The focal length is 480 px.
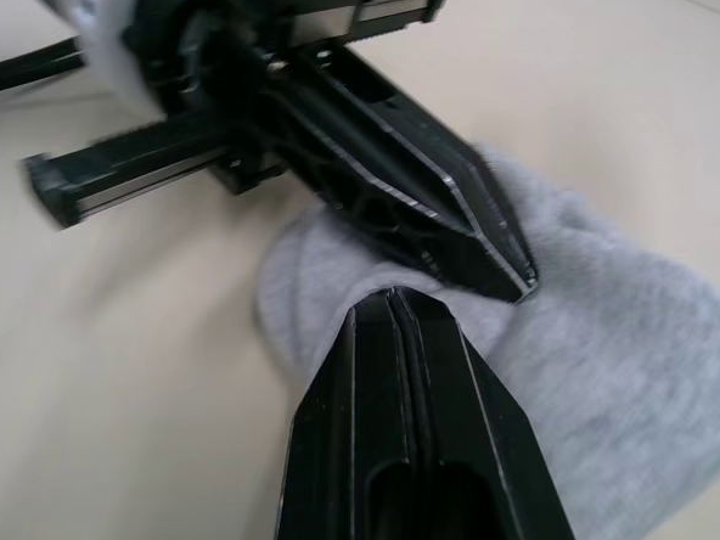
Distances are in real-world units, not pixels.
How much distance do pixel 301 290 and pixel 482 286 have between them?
0.041 m

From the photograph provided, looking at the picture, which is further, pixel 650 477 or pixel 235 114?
pixel 235 114

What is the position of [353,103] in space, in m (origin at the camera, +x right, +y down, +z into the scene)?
(-0.001, -0.036, 0.102)

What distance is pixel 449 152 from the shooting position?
0.102m

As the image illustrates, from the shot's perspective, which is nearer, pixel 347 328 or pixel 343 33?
pixel 347 328

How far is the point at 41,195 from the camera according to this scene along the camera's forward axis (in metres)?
0.090

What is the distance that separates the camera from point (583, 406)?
0.082 meters

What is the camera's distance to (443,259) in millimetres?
102

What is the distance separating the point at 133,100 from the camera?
131 mm

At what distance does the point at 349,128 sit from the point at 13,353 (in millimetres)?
105

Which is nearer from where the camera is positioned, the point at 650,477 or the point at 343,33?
the point at 650,477

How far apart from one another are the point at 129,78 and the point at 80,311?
6.5 cm

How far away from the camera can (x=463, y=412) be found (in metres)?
0.061

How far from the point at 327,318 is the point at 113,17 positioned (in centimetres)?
9.1

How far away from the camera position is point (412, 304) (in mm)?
91

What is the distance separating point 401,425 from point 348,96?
72 millimetres

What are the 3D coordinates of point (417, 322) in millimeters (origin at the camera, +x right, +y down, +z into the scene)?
(10, 9, 83)

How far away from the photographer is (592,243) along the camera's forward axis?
0.098 metres

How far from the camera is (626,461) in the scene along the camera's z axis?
0.247ft

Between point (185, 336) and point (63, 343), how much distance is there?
0.033 metres

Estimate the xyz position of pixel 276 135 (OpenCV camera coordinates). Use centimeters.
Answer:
(-1.9, -3.1, 10.9)
